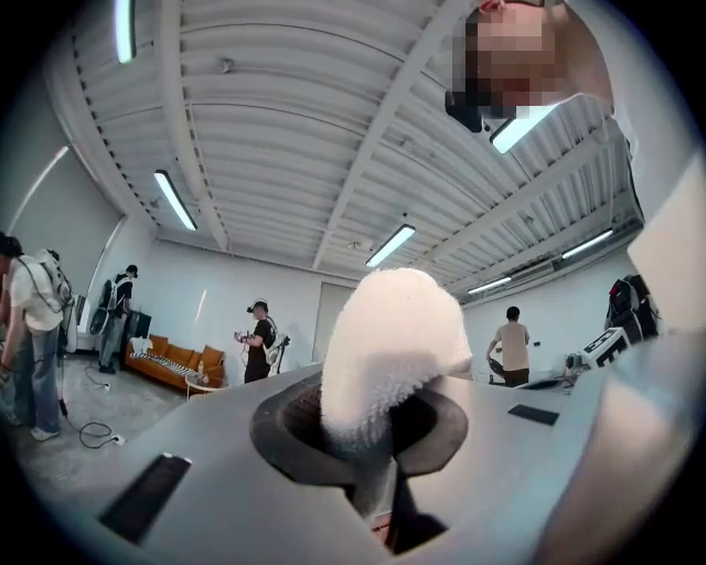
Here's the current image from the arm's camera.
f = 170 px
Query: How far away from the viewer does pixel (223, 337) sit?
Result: 2.66 m
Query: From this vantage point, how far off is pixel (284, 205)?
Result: 2.20 m
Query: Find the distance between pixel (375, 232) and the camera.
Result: 2.67 m
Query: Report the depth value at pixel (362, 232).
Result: 2.68 m
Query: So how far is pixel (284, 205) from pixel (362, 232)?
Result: 1.28 m
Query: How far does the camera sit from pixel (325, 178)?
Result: 1.79 m
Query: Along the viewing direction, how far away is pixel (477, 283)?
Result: 3.78 m
